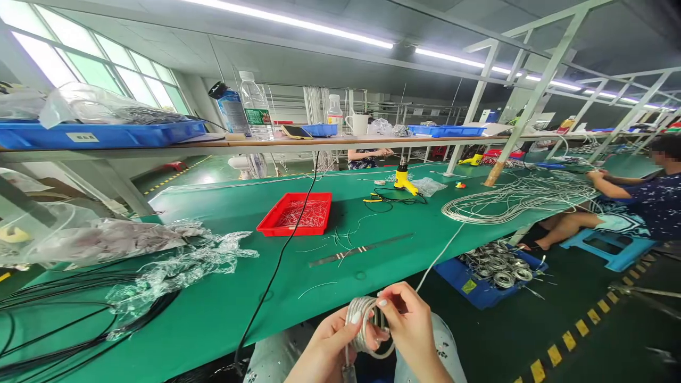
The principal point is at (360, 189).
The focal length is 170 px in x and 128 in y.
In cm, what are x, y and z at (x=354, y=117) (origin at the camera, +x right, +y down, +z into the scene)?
(-2.9, -46.0, 82.0)

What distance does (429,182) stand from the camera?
4.187 feet

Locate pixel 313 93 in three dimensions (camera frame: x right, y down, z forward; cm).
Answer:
(-58.8, -155.8, 209.6)

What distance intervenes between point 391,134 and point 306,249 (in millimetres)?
730

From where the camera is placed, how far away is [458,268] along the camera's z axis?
1140 mm

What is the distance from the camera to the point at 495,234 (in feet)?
2.299

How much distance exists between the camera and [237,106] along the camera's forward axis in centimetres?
53.9

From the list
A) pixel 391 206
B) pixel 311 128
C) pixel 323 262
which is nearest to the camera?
pixel 323 262

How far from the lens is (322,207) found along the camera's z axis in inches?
34.43

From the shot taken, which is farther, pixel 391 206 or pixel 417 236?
pixel 391 206

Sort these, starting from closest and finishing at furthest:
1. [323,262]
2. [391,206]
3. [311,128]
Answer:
[323,262]
[311,128]
[391,206]

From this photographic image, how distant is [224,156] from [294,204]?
5075 mm

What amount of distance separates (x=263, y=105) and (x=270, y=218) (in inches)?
20.98

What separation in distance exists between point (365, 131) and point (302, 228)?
684mm

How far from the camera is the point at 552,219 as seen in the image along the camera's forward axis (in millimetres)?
2073

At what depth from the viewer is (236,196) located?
1.130m

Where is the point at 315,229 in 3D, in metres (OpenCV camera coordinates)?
(-0.175, 0.195, 0.651)

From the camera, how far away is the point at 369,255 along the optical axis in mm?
576

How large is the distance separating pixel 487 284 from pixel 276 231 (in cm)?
123.1

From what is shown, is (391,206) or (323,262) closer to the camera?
(323,262)

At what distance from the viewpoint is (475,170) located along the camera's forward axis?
6.232 feet

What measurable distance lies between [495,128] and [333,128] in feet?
3.771

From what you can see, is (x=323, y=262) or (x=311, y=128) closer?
(x=323, y=262)
